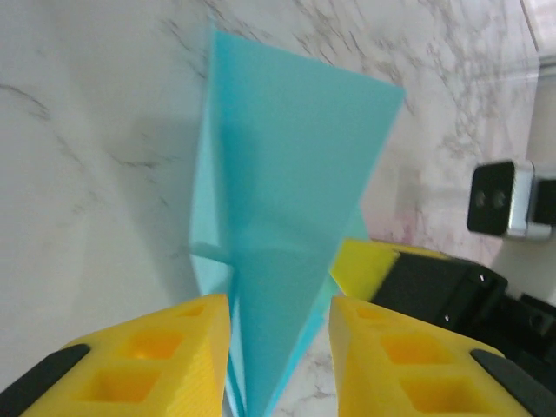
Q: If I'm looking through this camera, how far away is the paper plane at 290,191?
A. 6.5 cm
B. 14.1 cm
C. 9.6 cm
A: B. 14.1 cm
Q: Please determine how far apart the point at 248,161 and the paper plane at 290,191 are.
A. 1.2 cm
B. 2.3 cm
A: B. 2.3 cm
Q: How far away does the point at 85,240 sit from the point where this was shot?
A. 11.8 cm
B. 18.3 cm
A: A. 11.8 cm
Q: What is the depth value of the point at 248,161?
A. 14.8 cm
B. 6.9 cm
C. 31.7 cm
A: A. 14.8 cm
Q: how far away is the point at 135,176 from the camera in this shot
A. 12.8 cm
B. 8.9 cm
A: A. 12.8 cm
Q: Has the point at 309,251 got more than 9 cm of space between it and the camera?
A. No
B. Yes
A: B. Yes
